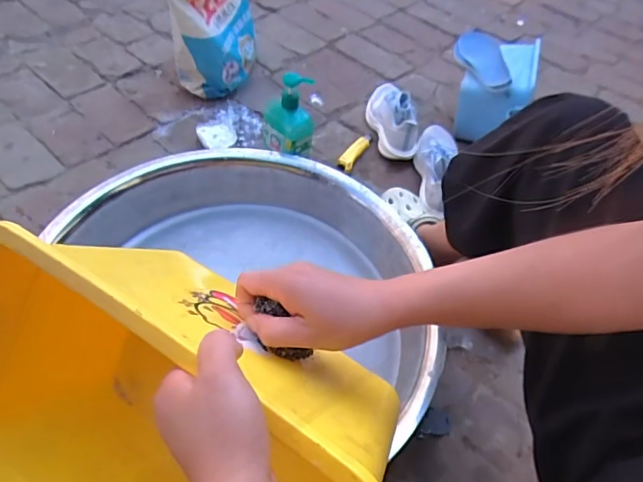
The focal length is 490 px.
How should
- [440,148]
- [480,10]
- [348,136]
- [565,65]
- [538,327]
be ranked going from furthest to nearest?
[480,10], [565,65], [348,136], [440,148], [538,327]

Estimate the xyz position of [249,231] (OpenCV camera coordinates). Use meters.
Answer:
(-0.136, -0.017, 0.921)

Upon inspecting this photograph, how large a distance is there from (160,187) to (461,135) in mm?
739

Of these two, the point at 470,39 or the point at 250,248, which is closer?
the point at 250,248

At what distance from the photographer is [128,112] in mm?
1203

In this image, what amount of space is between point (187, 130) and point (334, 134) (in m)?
0.353

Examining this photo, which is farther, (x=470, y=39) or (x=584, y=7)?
(x=584, y=7)

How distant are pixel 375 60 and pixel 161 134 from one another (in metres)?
0.667

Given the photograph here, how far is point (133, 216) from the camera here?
865mm

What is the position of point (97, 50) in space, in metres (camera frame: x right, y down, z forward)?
(-0.634, -0.539, 1.382)

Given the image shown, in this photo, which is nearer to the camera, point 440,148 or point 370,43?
point 440,148

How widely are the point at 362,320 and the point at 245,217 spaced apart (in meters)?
0.594

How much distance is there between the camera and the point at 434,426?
776mm

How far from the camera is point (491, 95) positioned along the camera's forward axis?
109.2 centimetres

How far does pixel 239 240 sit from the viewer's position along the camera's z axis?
35.78 inches

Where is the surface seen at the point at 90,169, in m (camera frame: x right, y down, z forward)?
(-0.508, -0.157, 1.073)

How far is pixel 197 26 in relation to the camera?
1.127 meters

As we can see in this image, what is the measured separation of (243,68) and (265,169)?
1.591ft

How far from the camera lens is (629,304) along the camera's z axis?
0.356 meters

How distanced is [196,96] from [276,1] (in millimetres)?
599

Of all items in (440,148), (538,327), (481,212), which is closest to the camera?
(538,327)

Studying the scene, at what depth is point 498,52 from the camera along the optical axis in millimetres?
1144

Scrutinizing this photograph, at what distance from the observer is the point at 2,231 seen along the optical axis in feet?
1.195
